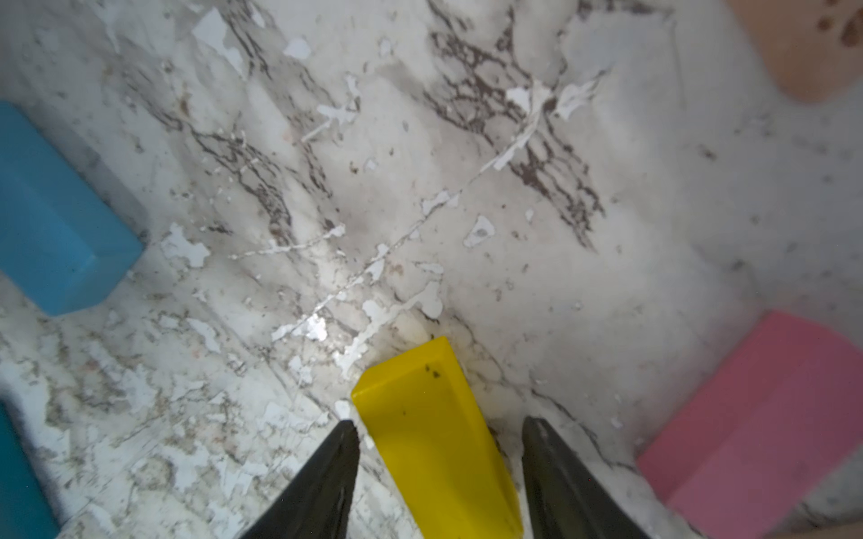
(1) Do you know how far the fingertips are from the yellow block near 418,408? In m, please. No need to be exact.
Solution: 0.02
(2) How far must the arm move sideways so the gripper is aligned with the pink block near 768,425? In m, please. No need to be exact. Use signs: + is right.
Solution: 0.09
